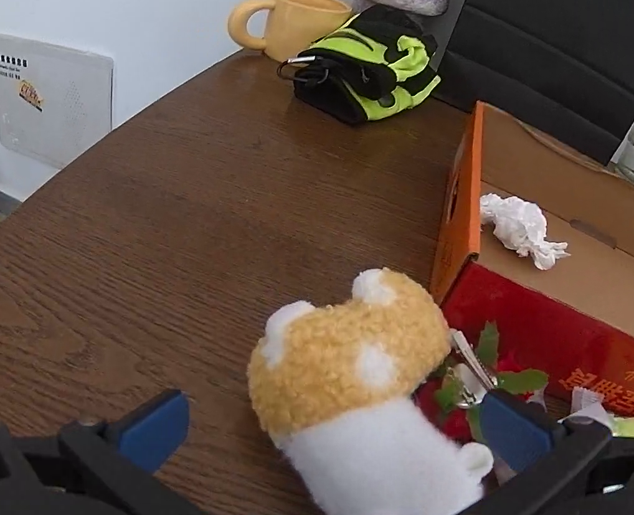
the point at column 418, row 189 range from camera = 37.3 centimeters.
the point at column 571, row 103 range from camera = 48.8 centimeters.
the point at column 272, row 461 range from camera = 19.0 centimeters.
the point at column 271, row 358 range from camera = 17.4 centimeters.
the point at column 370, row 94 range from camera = 41.3 centimeters.
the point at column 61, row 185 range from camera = 28.5 centimeters.
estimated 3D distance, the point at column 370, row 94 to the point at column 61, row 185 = 27.8 centimeters.
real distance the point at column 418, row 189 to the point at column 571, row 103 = 28.8 centimeters.
